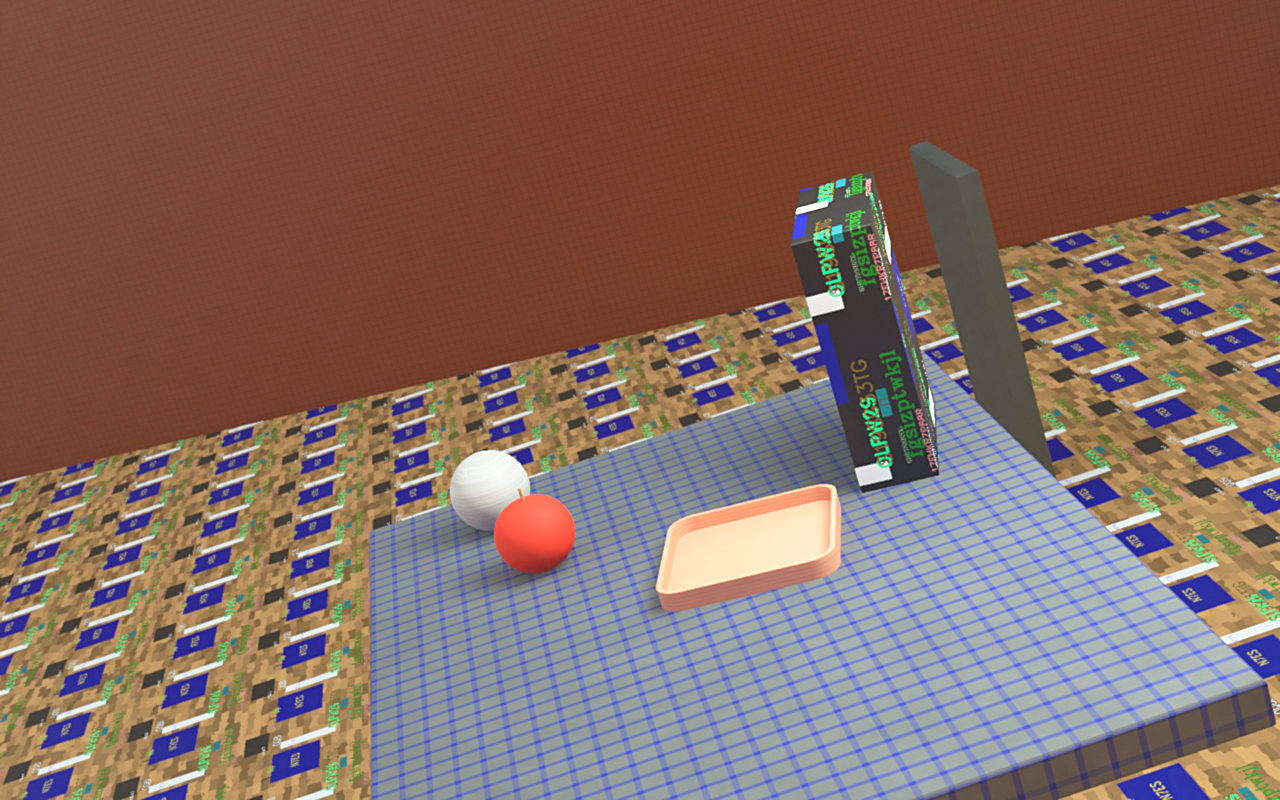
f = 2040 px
Please report the distance between the lens and the tray located at column 751, row 548.
1.50 m.

Please report the distance between the lens and the ball located at column 486, row 487.
1.67 m.

Please report the distance between the lens and the point at column 587, row 191.
4.40 m.

Please report the distance between the lens and the point at column 1119, row 271.
3.91 m.

Please report the distance between the lens and the point at column 843, row 306.
1.49 m.

